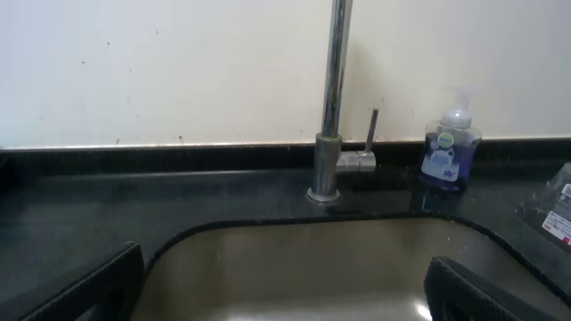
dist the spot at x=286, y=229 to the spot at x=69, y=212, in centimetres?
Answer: I get 29 cm.
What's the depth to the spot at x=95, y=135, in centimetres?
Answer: Estimated at 46 cm.
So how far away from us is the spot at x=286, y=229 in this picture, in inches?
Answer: 15 in or so.
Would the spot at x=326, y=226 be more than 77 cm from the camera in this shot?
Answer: no
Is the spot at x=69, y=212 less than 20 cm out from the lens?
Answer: no
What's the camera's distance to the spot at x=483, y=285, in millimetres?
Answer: I'd estimate 73 mm.
